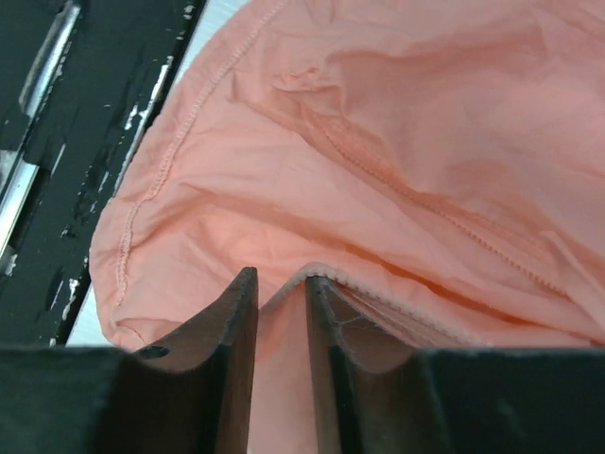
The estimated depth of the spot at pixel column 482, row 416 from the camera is 39 millimetres.
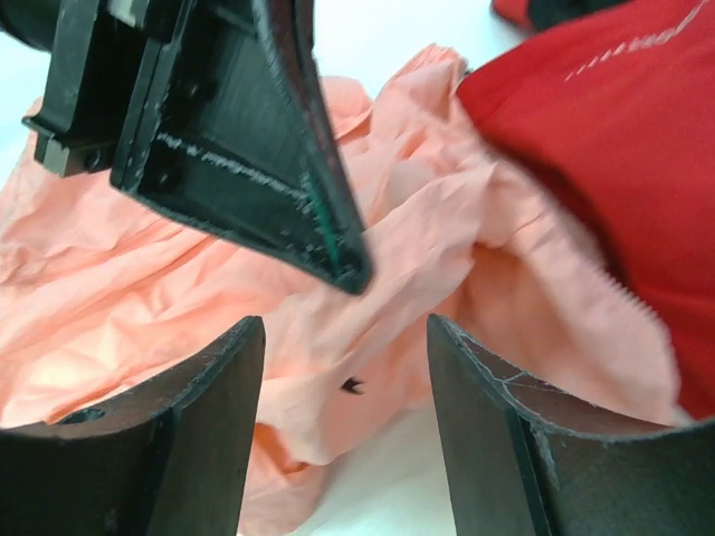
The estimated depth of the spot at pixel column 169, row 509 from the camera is 70 millimetres.
